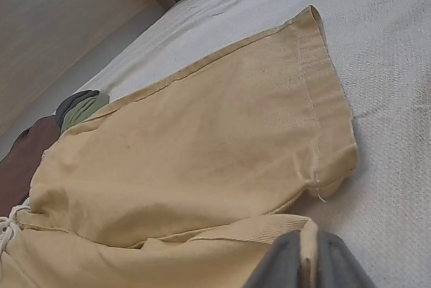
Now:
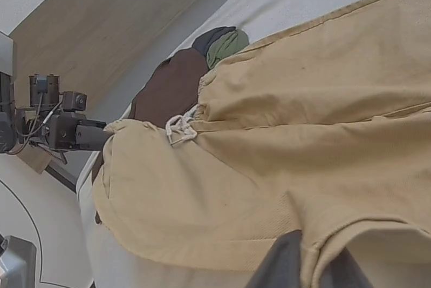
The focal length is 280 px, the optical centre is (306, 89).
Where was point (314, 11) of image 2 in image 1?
[170, 71]
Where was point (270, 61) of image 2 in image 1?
[102, 137]
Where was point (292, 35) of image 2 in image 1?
[136, 102]
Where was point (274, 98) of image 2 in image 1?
[67, 195]
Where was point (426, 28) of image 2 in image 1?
[257, 90]
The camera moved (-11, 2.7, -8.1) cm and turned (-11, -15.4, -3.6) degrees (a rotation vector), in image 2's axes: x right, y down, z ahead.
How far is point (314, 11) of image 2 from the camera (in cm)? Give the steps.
Match in image 1: (170, 71)
Lens distortion: too large to triangulate
Depth ≈ 53.0 cm
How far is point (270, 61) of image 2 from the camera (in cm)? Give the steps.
Match in image 1: (102, 137)
Lens distortion: too large to triangulate
Depth ≈ 44.3 cm
